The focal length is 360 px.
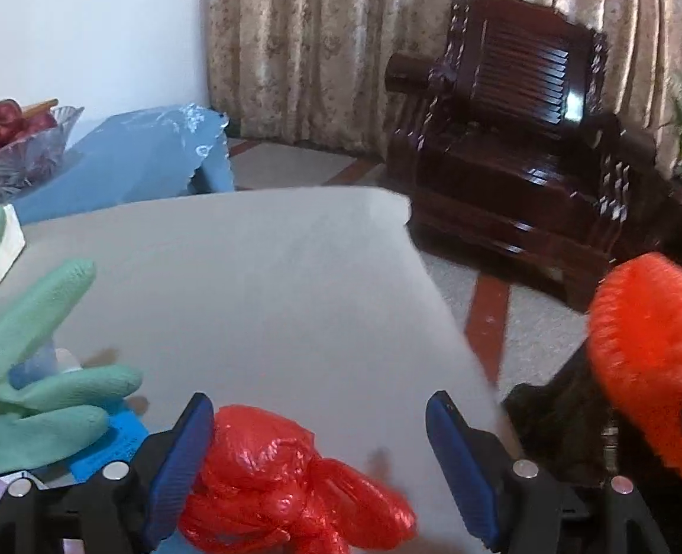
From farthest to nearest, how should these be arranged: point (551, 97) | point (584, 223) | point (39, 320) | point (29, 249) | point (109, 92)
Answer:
point (109, 92), point (551, 97), point (584, 223), point (29, 249), point (39, 320)

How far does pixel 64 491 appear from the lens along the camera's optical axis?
0.182 ft

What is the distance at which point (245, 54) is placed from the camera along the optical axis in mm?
1785

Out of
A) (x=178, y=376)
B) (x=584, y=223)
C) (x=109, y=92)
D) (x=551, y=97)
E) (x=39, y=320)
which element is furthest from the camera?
(x=109, y=92)

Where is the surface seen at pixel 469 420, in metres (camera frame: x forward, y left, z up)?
(0.166, -0.067, -0.072)

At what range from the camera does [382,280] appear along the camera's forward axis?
250 mm

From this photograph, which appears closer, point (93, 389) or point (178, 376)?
point (93, 389)

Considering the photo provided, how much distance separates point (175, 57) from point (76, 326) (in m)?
2.29

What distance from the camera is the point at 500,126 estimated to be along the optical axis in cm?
133.1

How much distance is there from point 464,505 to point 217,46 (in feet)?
8.15

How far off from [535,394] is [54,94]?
6.597 feet

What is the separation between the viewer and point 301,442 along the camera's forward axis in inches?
4.41

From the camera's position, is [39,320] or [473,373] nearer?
[39,320]

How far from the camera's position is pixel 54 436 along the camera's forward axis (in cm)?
10.6

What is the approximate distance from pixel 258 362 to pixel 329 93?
6.274ft

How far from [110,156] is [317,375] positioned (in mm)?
509

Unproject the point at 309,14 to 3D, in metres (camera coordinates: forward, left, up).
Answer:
(1.574, 0.147, 1.421)

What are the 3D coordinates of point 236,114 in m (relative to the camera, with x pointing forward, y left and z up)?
(2.107, 0.654, 1.055)

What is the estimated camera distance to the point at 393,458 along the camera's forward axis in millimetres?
149

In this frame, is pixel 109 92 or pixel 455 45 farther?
pixel 109 92

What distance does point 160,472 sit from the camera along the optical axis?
0.07m

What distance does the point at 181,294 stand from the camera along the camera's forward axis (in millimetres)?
226

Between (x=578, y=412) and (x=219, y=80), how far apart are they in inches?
97.04
